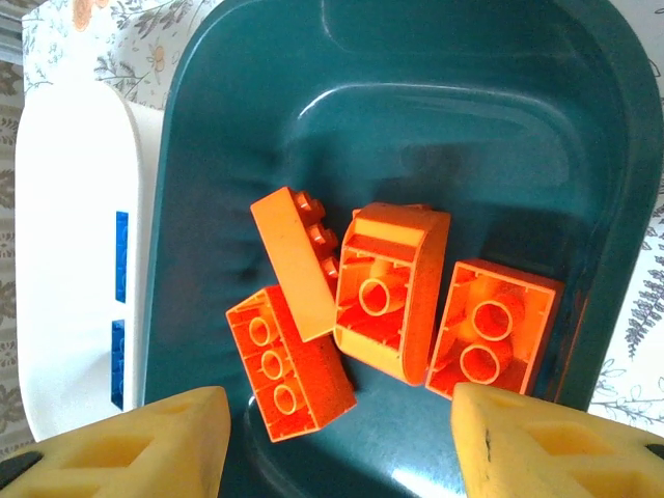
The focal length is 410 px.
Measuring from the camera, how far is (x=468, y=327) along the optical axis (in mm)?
139

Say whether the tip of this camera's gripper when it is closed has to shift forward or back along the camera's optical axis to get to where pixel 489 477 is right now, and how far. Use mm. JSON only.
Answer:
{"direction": "back", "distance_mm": 19}

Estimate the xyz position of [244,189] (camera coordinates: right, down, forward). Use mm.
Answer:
(-44, -29, 197)

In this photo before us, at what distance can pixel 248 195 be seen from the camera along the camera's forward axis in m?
0.20

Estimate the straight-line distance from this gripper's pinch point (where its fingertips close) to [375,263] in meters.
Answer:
0.06

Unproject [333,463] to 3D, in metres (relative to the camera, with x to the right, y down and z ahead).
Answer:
(-0.001, 0.110, 0.206)

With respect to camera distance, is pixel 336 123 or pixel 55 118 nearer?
pixel 336 123

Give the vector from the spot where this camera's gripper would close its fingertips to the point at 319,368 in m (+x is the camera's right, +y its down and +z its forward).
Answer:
(-0.008, 0.017, 0.084)

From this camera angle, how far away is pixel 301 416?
0.584 ft

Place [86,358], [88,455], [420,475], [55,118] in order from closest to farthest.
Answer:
[88,455] < [420,475] < [55,118] < [86,358]

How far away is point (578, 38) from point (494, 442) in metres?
0.09

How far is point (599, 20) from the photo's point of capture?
0.08 metres

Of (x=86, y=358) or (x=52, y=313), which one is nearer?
(x=52, y=313)

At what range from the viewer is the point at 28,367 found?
30.0 centimetres

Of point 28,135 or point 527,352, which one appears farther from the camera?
point 28,135

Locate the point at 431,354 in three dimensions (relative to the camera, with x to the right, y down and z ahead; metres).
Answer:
(0.036, 0.040, 0.152)

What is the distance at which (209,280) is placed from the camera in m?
0.20

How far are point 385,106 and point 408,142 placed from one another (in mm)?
19

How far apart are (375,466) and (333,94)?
17.5cm

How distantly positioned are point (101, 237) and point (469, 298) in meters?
0.30

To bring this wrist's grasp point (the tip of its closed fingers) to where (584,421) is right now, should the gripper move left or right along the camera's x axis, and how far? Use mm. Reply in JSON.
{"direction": "right", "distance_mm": 43}

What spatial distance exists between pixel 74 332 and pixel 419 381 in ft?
0.96

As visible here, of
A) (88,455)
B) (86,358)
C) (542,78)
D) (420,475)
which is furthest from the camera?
(86,358)

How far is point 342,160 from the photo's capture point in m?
0.19

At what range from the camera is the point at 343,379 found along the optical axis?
7.35 inches

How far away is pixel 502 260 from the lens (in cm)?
15.0

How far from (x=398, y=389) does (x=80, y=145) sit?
278 mm
